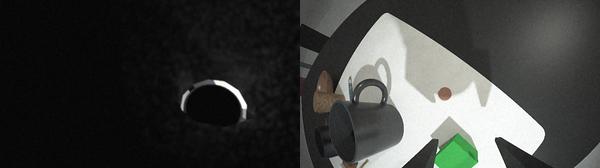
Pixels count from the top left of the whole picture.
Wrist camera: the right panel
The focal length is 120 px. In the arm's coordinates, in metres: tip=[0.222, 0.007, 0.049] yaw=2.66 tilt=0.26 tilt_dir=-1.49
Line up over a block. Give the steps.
Block: at (350, 166)
Going straight down, the gripper lands at: (469, 129)
Gap right in the picture ≈ -0.266 m
Gap up in the picture ≈ -0.117 m
Picture right, in the arm's axes = (cos(yaw), sin(yaw)) = (cos(2.66), sin(2.66)) = (-0.886, 0.463)
Picture up, in the arm's axes = (-sin(yaw), cos(yaw)) = (-0.463, -0.886)
Move = gap right · picture right + gap up · picture up = -0.266 · (-0.886, 0.463) + (-0.117) · (-0.463, -0.886) = (0.290, -0.019) m
New position = tip + move = (0.222, 0.007) + (0.290, -0.019) = (0.512, -0.012) m
Distance to move = √(0.290² + (-0.019)²) = 0.291 m
Already lined up (within 0.02 m)? 0.291 ≥ 0.02, so no
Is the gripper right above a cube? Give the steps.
Cube: at (456, 157)
Going straight down, the gripper lands at: (469, 129)
Gap right in the picture ≈ -0.013 m
Gap up in the picture ≈ -0.027 m
Picture right, in the arm's axes = (cos(yaw), sin(yaw)) = (cos(2.66), sin(2.66)) = (-0.886, 0.463)
Picture up, in the arm's axes = (-sin(yaw), cos(yaw)) = (-0.463, -0.886)
Move = gap right · picture right + gap up · picture up = -0.013 · (-0.886, 0.463) + (-0.027) · (-0.463, -0.886) = (0.024, 0.018) m
New position = tip + move = (0.222, 0.007) + (0.024, 0.018) = (0.246, 0.025) m
Distance to move = √(0.024² + 0.018²) = 0.030 m
Lined up (within 0.02 m)? 0.030 ≥ 0.02, so no
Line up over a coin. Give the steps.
Coin: at (444, 93)
Going straight down, the gripper lands at: (469, 129)
Gap right in the picture ≈ -0.036 m
Gap up in the picture ≈ 0.053 m
Picture right, in the arm's axes = (cos(yaw), sin(yaw)) = (cos(2.66), sin(2.66)) = (-0.886, 0.463)
Picture up, in the arm's axes = (-sin(yaw), cos(yaw)) = (-0.463, -0.886)
Move = gap right · picture right + gap up · picture up = -0.036 · (-0.886, 0.463) + 0.053 · (-0.463, -0.886) = (0.007, -0.064) m
New position = tip + move = (0.222, 0.007) + (0.007, -0.064) = (0.229, -0.057) m
Distance to move = √(0.007² + (-0.064)²) = 0.064 m
Already lined up (within 0.02 m)? 0.064 ≥ 0.02, so no
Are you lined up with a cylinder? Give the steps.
Cylinder: at (325, 101)
Going straight down, the gripper lands at: (469, 129)
Gap right in the picture ≈ -0.302 m
Gap up in the picture ≈ 0.035 m
Picture right, in the arm's axes = (cos(yaw), sin(yaw)) = (cos(2.66), sin(2.66)) = (-0.886, 0.463)
Picture up, in the arm's axes = (-sin(yaw), cos(yaw)) = (-0.463, -0.886)
Move = gap right · picture right + gap up · picture up = -0.302 · (-0.886, 0.463) + 0.035 · (-0.463, -0.886) = (0.251, -0.171) m
New position = tip + move = (0.222, 0.007) + (0.251, -0.171) = (0.473, -0.164) m
Distance to move = √(0.251² + (-0.171)²) = 0.304 m
Lined up (within 0.02 m)? 0.304 ≥ 0.02, so no
